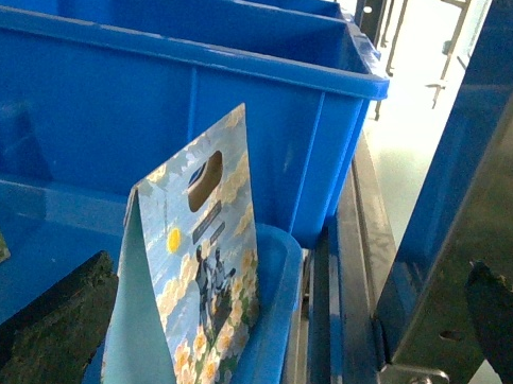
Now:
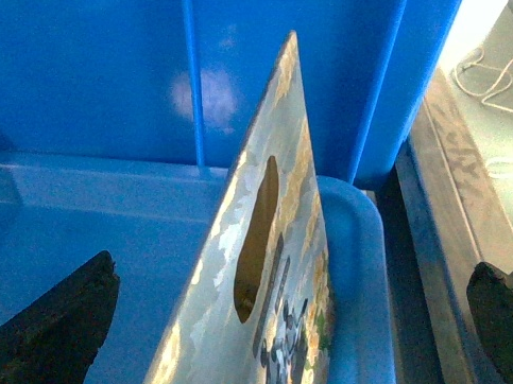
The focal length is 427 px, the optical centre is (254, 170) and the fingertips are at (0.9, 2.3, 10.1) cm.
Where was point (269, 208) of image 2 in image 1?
[214, 178]
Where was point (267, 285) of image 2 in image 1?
[205, 215]
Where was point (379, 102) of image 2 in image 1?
[309, 174]
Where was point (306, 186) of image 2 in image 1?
[242, 192]
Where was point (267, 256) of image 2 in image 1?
[209, 198]
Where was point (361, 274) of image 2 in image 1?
[279, 283]
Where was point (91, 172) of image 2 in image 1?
[105, 201]
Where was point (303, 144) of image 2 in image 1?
[242, 165]
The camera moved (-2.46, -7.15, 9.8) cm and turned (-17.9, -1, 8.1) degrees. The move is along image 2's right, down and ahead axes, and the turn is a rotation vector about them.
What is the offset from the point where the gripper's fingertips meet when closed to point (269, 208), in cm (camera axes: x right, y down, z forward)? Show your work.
In image 1: (214, 178)
Lens distortion: small
Corrected for the turn = (214, 178) rotated by (17.9, 1, -8.1) degrees = (212, 47)
Shift in y = 47 - 208 = -161 px
Pixels from centre = 47 - 170 = -123 px
Depth = (focal length * move down - pixels from centre * move ahead) / shift = (427 * (-7.15) - (-123) * 9.8) / (-161) = (-3053.05 - (-1205.4)) / (-161) = -1847.65 / (-161) = 11.5 cm
Right of the camera = (x - centre x) * depth / focal length = (269 - 254) * 11.5 / 427 = 0.4 cm
Down from the camera = (y - centre y) * depth / focal length = (208 - 170) * 11.5 / 427 = 1.0 cm
From the fingertips = (right, down, depth) - fingertips = (0.4, 1.0, 11.5) - (0.9, 2.3, 10.1) = (-0.5, -1.3, 1.4) cm
Between the fingers? no
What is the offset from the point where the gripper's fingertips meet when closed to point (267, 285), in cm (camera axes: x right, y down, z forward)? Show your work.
In image 1: (205, 215)
Lens distortion: small
Corrected for the turn = (205, 215) rotated by (17.9, 1, -8.1) degrees = (209, 87)
Shift in y = 87 - 285 = -198 px
Pixels from centre = 87 - 170 = -83 px
Depth = (focal length * move down - pixels from centre * move ahead) / shift = (427 * (-7.15) - (-83) * 9.8) / (-198) = (-3053.05 - (-813.4)) / (-198) = -2239.65 / (-198) = 11.3 cm
Right of the camera = (x - centre x) * depth / focal length = (267 - 254) * 11.3 / 427 = 0.3 cm
Down from the camera = (y - centre y) * depth / focal length = (285 - 170) * 11.3 / 427 = 3.0 cm
From the fingertips = (right, down, depth) - fingertips = (0.3, 3.0, 11.3) - (0.9, 2.3, 10.1) = (-0.6, 0.7, 1.2) cm
Between the fingers? maybe
